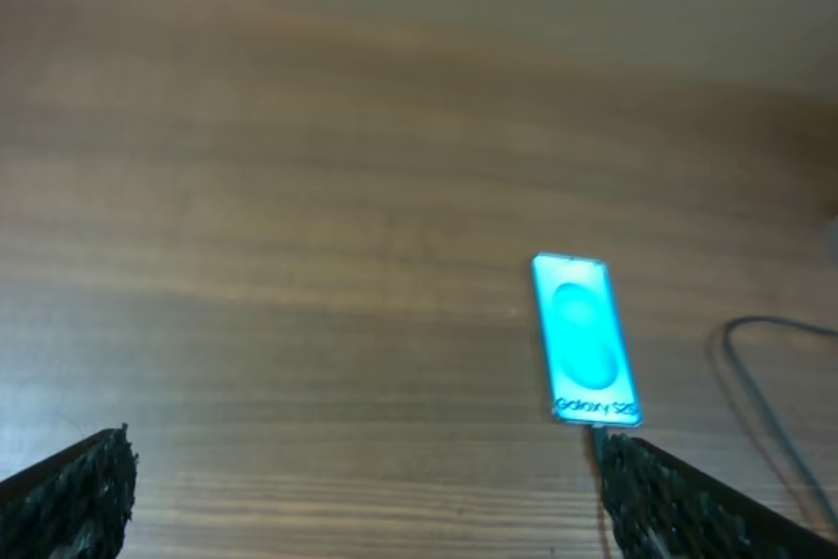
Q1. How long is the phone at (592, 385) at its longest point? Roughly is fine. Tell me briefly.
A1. Maybe 142 mm.

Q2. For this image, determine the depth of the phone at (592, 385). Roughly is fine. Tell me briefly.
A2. Its depth is about 383 mm.

